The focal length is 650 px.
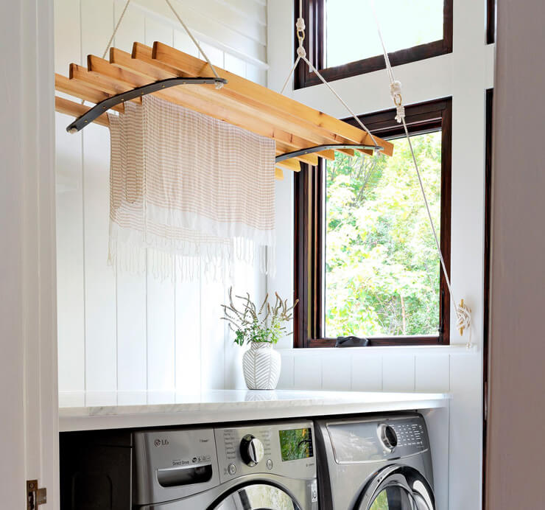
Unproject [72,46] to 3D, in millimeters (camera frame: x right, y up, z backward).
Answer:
(-733, 763, -2373)

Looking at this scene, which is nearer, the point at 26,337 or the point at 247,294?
the point at 26,337

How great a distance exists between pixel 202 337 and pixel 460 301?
44.2 inches

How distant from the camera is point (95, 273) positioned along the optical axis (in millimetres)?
2400

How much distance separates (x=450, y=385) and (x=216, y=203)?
1.23 metres

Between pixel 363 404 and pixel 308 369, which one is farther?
pixel 308 369

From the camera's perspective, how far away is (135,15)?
8.71 ft

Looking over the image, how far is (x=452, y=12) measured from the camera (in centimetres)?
282

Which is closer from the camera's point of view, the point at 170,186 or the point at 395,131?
the point at 170,186

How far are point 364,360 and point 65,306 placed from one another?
4.28 ft

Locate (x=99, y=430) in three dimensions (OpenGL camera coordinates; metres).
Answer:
(-0.42, -0.43, -1.57)

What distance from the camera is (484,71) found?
267cm

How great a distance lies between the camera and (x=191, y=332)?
2828 millimetres

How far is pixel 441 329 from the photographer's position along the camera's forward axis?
276cm

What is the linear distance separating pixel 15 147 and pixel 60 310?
5.54 ft

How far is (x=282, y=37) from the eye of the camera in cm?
333

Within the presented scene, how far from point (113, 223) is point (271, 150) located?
72 centimetres

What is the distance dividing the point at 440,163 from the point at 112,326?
1.56m

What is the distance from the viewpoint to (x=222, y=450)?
1655mm

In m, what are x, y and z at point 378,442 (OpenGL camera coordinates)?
(0.37, -0.65, -2.24)

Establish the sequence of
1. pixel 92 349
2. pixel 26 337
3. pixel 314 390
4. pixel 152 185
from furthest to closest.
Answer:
1. pixel 314 390
2. pixel 92 349
3. pixel 152 185
4. pixel 26 337

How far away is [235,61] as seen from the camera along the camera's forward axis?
318cm

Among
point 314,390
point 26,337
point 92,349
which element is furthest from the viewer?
point 314,390
